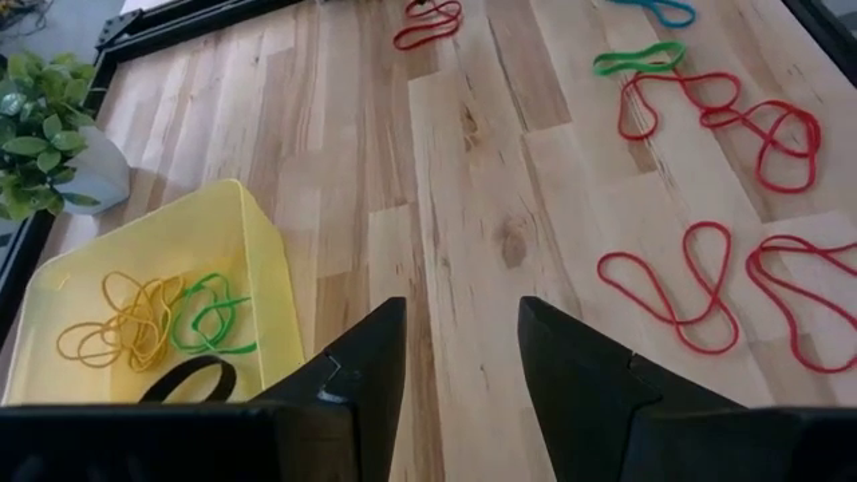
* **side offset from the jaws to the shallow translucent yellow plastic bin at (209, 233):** 195 mm left
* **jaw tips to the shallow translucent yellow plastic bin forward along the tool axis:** 241 mm
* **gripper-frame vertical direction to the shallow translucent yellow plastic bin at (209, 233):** down
